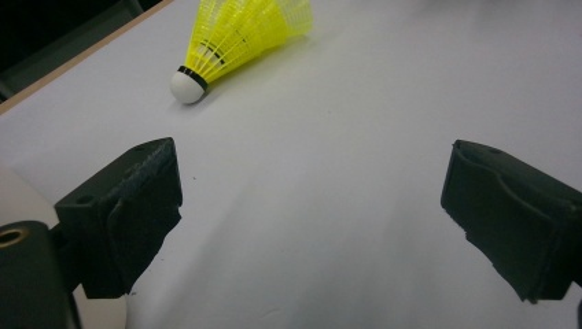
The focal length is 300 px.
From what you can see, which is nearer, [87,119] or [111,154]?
[111,154]

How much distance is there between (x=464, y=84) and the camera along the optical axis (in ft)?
0.635

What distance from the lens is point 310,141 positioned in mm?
189

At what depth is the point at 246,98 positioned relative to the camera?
0.237 m

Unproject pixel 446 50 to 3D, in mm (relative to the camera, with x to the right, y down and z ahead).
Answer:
(119, -86, 223)

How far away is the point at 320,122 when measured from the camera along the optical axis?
199 mm

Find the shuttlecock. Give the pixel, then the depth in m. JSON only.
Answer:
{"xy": [240, 37], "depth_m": 0.239}

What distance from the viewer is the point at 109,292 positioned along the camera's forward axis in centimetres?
6.8

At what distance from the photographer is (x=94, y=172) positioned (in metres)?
0.217

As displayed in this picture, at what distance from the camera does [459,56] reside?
21.4 centimetres

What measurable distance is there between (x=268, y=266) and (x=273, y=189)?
0.045 metres

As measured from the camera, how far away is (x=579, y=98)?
16.6 cm

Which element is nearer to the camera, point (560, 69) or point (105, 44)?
point (560, 69)

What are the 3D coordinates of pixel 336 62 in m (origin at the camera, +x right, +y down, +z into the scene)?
(0.039, -0.084, 0.244)

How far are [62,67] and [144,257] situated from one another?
1.588ft

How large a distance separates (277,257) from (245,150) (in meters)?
0.081

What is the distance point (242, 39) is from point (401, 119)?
0.465 feet

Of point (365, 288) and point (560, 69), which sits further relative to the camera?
point (560, 69)
